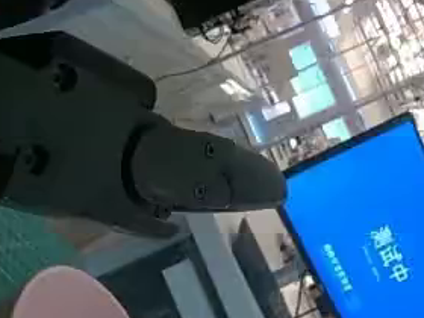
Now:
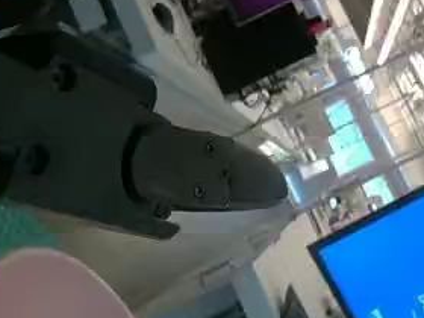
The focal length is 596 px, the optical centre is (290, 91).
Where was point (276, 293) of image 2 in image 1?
[229, 226]
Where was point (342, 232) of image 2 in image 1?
[300, 166]
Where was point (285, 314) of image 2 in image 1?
[238, 247]
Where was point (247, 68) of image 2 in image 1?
[209, 2]
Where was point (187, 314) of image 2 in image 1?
[138, 245]
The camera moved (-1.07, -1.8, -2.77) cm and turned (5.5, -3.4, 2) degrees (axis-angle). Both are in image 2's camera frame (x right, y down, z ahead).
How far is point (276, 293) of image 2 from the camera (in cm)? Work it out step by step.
In image 1: (229, 226)
Lens distortion: small
Corrected for the turn = (229, 226) rotated by (-5.5, 3.4, -2) degrees = (269, 288)
Parallax in x = 269 - 276 = -7 px, too small to triangulate
Depth: about 116.5 cm
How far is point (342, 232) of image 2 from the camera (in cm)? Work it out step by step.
In image 1: (300, 166)
Lens distortion: small
Corrected for the turn = (300, 166) rotated by (-5.5, 3.4, -2) degrees = (340, 224)
Parallax in y = 224 - 232 = -8 px, too small to triangulate
Depth: about 118.9 cm
